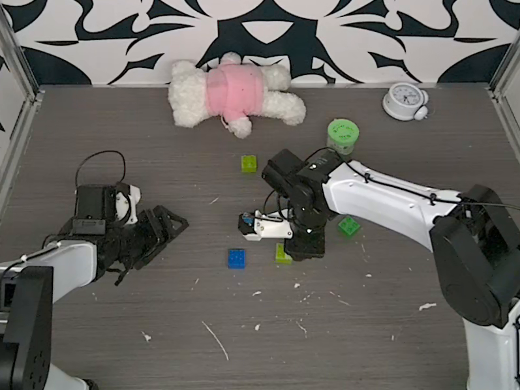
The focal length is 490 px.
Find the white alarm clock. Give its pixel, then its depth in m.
(402, 100), 1.159 m
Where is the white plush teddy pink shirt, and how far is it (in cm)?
(235, 92), 109.6 cm
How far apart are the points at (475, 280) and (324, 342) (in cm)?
41.2
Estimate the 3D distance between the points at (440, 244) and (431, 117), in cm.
69.9
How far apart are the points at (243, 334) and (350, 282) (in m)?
0.22
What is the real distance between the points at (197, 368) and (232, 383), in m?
0.06
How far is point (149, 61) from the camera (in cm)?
121.4
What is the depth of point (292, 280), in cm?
92.0
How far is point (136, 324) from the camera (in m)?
0.87
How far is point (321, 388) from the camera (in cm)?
80.1
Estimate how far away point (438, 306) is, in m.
0.89
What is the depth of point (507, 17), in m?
1.14
